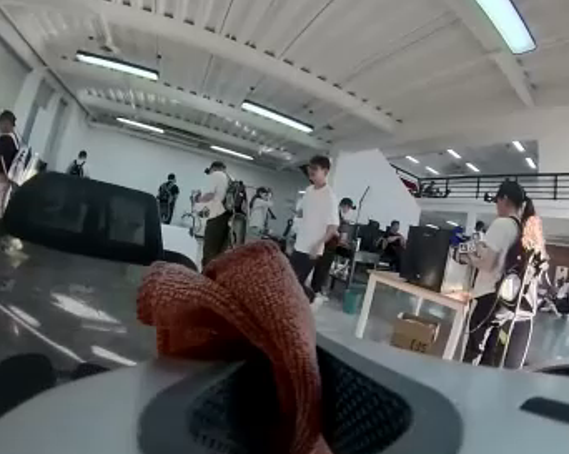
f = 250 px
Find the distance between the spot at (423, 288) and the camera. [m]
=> 1.867 m
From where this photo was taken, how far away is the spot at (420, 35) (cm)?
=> 177.3 cm
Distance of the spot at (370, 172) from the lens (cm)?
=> 513.5 cm
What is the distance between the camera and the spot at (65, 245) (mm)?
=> 451 mm
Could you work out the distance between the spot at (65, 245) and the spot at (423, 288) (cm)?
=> 218.2 cm
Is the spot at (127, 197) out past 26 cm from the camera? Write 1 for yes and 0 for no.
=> 1
